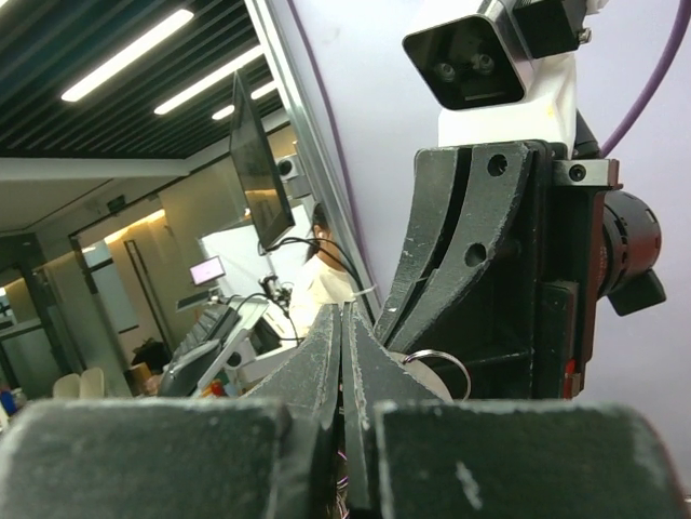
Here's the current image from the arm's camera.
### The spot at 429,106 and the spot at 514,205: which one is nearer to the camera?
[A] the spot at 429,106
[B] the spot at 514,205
[B]

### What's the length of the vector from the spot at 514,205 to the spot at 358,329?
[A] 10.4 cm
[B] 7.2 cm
[B]

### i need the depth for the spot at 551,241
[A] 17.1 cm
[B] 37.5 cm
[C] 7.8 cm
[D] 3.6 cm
[A]

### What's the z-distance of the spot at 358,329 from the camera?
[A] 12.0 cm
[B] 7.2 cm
[A]

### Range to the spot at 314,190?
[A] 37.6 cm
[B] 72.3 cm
[B]

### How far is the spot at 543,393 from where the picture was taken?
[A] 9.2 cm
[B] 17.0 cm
[B]

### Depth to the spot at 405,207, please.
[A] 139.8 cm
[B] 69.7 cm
[B]

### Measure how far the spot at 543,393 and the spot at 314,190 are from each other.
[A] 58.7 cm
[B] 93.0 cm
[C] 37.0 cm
[A]

